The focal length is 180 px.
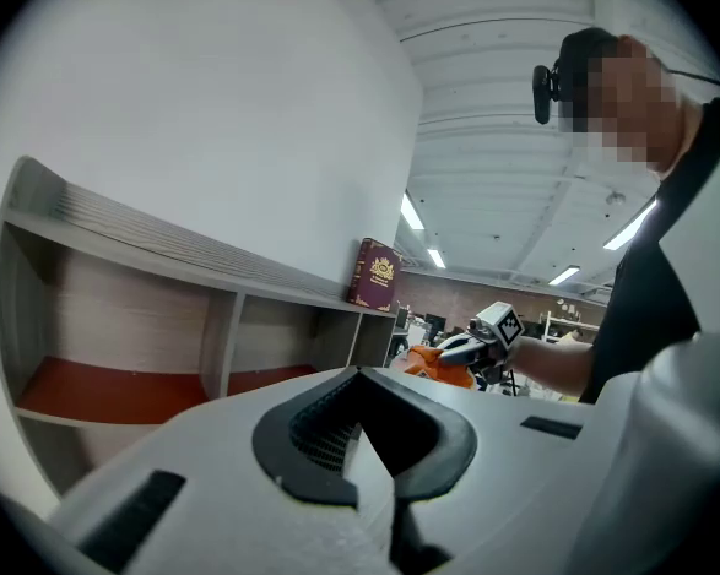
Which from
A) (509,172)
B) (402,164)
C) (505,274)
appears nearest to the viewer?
(402,164)

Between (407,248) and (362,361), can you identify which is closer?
(362,361)

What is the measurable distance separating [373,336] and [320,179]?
584mm

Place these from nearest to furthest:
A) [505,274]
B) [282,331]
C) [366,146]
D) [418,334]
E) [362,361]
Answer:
[282,331]
[366,146]
[362,361]
[418,334]
[505,274]

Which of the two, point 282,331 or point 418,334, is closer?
point 282,331

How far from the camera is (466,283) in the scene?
15.351 ft

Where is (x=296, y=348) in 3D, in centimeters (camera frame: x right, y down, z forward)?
(-17.8, 17.5, 49.6)

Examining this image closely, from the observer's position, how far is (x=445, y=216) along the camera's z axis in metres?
2.713

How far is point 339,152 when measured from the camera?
473 millimetres

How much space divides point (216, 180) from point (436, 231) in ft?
11.901

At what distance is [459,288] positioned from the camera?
15.483 feet

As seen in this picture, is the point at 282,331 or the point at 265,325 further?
the point at 282,331

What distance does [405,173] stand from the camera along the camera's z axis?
854 millimetres

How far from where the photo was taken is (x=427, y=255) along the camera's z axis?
433.0 cm

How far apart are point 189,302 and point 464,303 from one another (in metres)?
5.362

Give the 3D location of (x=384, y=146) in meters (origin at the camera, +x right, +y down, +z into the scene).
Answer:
(0.108, -0.598, 0.660)

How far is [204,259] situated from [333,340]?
371mm

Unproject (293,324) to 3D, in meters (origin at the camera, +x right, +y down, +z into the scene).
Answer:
(-0.177, 0.100, 0.477)

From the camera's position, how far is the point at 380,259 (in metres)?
0.622

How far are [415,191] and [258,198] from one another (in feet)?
8.276

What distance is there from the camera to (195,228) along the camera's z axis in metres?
0.245

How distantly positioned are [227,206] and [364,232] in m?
0.462

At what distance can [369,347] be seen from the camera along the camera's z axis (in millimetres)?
725
